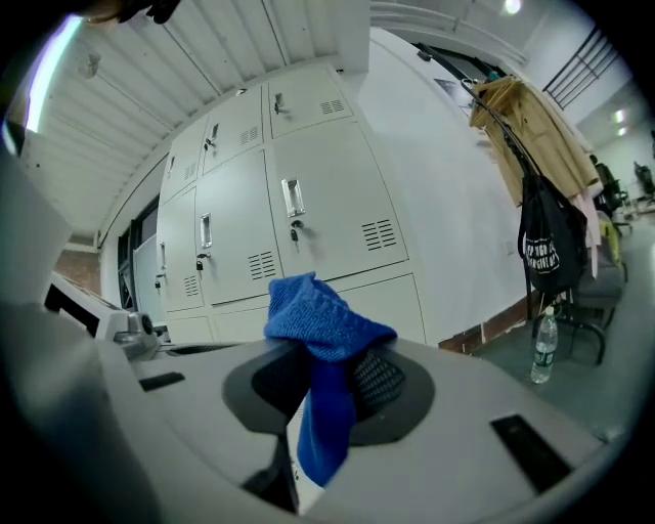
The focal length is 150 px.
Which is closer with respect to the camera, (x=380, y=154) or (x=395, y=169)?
(x=380, y=154)

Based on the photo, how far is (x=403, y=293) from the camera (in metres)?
0.33

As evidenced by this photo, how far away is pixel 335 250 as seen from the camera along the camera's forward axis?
34.6 cm

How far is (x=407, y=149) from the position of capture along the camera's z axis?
830 millimetres

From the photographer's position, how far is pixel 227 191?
0.40m

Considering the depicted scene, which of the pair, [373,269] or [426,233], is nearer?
[373,269]

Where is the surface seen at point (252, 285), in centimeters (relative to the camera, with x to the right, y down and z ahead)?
(-19.9, 6.8, 36.7)

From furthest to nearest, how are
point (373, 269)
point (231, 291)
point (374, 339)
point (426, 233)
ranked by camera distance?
point (426, 233) > point (231, 291) > point (373, 269) > point (374, 339)

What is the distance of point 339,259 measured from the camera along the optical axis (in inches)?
13.55

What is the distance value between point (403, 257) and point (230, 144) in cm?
66.2

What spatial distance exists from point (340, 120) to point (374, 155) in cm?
16.7

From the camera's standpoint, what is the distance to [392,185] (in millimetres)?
344

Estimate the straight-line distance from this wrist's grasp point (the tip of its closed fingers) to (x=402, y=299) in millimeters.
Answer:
280

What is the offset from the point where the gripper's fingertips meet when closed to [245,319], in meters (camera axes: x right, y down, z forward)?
(-0.220, 0.111, 0.259)

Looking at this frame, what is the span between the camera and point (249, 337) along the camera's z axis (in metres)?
0.36

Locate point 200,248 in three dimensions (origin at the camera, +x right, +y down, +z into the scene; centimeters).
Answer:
(-40.8, -3.1, 40.0)

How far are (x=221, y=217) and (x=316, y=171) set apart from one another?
1.000 feet

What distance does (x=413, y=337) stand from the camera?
0.32m

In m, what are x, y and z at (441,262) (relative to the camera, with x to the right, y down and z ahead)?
(0.610, 0.024, 0.746)

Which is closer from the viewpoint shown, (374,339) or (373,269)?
(374,339)

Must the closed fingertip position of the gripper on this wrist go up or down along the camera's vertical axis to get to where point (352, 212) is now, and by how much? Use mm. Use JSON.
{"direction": "up", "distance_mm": 159}

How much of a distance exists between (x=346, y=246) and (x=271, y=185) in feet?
0.85

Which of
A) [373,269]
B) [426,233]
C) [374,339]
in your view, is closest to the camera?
[374,339]

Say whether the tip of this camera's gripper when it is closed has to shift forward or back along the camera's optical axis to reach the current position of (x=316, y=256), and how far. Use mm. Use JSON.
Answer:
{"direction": "forward", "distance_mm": 243}

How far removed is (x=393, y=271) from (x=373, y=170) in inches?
9.96

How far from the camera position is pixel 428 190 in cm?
79.2

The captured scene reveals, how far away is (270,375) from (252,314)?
36.5 cm
